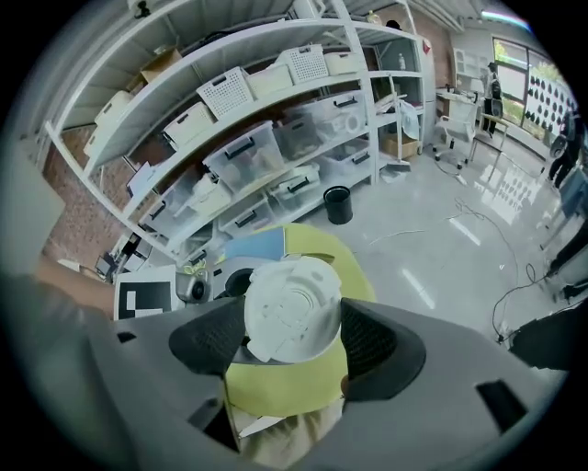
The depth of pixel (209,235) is 43.2 inches.
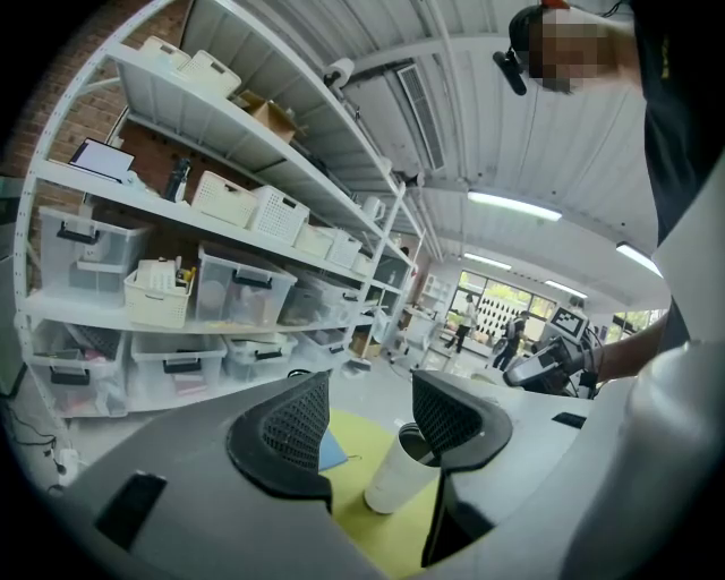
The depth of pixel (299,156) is 25.8 inches.
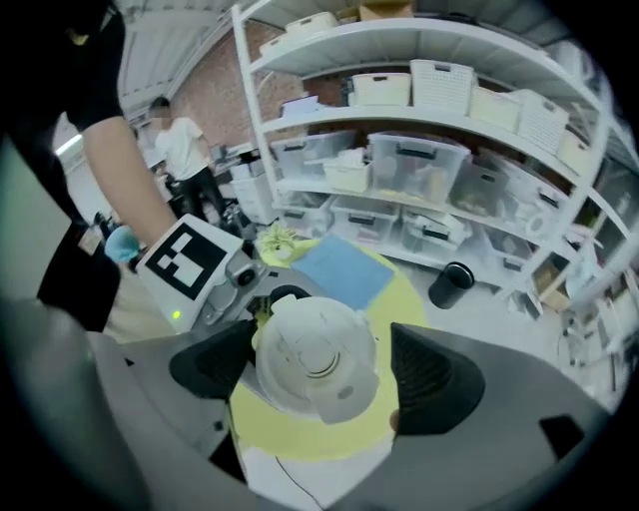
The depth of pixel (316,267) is 14.4 inches.
